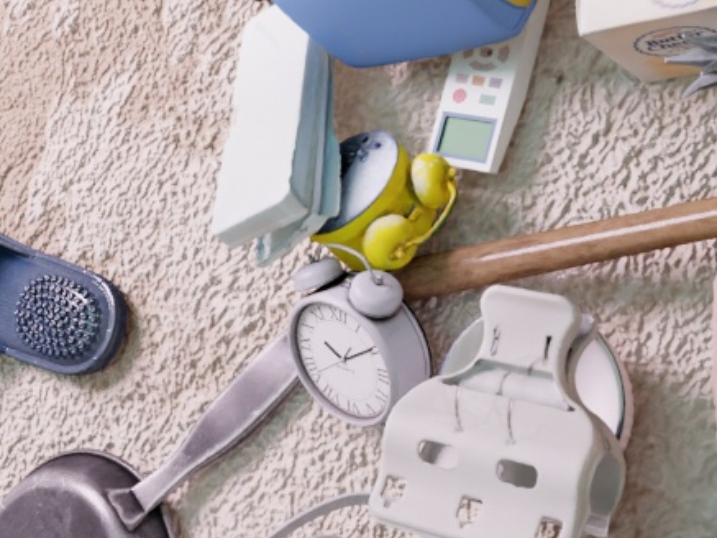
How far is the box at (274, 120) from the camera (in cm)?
96.5
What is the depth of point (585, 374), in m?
0.836
